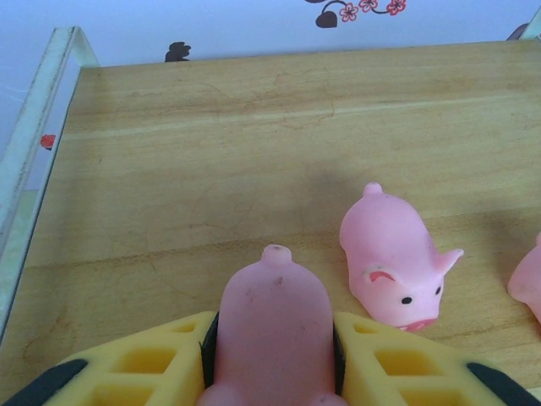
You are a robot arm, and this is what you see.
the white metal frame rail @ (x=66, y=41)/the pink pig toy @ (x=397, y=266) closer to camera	the pink pig toy
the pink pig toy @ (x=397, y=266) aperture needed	4 cm
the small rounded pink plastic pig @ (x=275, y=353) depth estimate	7 cm
